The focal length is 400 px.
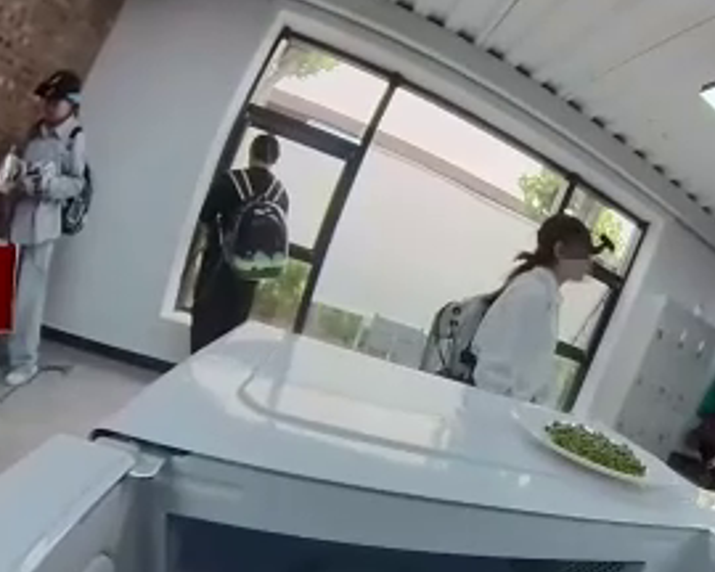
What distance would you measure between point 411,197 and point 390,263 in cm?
55.6

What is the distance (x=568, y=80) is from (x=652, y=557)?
3292 millimetres

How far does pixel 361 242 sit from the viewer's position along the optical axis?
3.395 m

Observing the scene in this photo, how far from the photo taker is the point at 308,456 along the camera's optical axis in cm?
18.4

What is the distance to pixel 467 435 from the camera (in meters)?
0.264

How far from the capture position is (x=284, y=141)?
3351mm

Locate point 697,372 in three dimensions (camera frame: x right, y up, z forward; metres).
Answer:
(3.077, -0.659, 2.758)

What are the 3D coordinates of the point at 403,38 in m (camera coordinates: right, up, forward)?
(0.200, 1.796, 2.950)

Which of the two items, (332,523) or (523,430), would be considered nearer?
(332,523)

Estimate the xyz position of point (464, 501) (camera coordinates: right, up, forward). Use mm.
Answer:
(44, -101, 168)

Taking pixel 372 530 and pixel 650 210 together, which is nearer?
pixel 372 530

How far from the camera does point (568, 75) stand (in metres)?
2.623

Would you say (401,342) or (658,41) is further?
(401,342)

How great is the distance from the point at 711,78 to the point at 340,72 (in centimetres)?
261.4

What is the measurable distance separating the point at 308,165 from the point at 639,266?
9.999 feet

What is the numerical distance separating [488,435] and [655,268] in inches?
153.23

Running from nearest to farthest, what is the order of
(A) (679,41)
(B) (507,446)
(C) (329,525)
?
(C) (329,525)
(B) (507,446)
(A) (679,41)

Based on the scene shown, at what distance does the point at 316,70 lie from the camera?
3.333 meters

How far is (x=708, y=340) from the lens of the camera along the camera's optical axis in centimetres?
273.6

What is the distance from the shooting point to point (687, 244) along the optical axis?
311.6 centimetres

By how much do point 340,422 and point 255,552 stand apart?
8.35 inches

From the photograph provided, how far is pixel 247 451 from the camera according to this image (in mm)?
176

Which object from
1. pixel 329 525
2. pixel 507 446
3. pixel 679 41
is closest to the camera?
pixel 329 525
